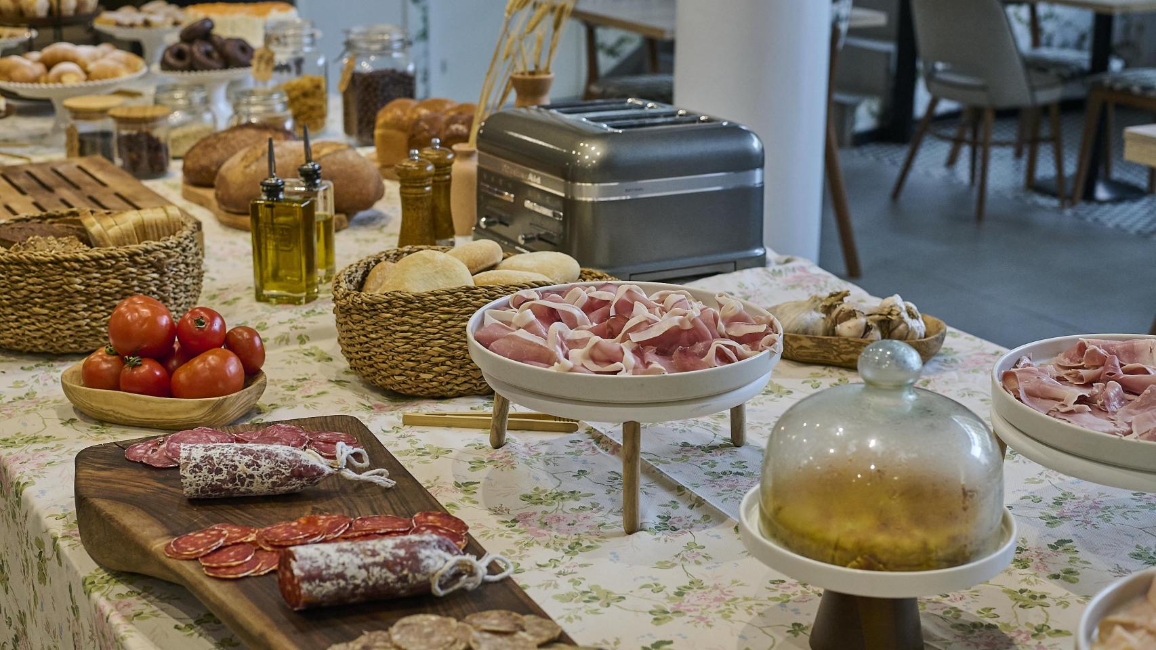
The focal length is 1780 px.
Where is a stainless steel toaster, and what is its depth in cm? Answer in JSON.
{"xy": [622, 187], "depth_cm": 222.9}
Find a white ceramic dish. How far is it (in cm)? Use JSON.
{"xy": [618, 383], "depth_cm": 155.4}
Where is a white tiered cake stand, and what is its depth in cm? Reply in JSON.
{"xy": [621, 393], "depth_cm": 155.8}
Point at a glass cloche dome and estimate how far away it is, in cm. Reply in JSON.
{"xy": [882, 472], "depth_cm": 130.8}
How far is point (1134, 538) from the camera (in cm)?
161.3
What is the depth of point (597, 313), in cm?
169.9
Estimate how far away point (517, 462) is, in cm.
177.5
